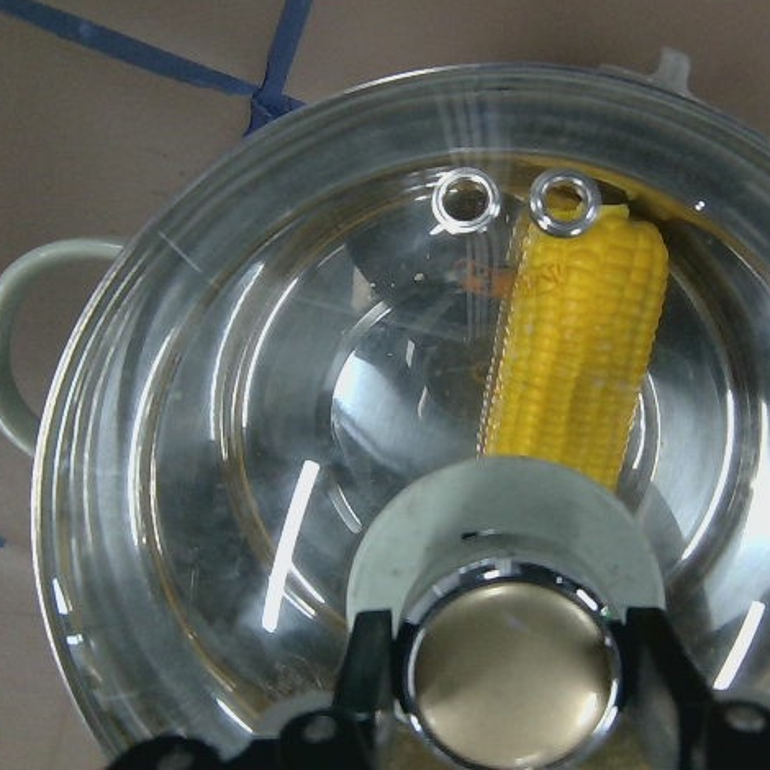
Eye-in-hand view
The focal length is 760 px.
sideways move needed to align with the corn?
Options: right 2.8 centimeters | left 2.8 centimeters
right 2.8 centimeters
How far ahead of your fingertips is the lid at x=276, y=361, counting only the way the gripper faces?
Options: 6.8 centimeters | 3.9 centimeters | 11.8 centimeters
11.8 centimeters
Report the corn's offset above or below the gripper's aim line in the gripper's frame.
Options: down 6.8 centimeters | up 6.8 centimeters
up 6.8 centimeters
